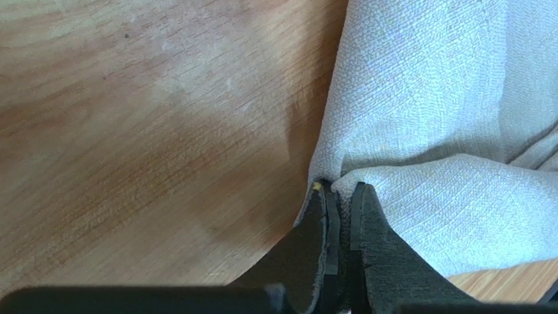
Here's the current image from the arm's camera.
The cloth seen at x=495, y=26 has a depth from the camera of 16 cm.
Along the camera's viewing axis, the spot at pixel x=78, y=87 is 11 cm out.
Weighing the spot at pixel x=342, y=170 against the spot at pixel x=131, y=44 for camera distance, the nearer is the spot at pixel x=131, y=44.
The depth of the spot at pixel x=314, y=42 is 14 cm.
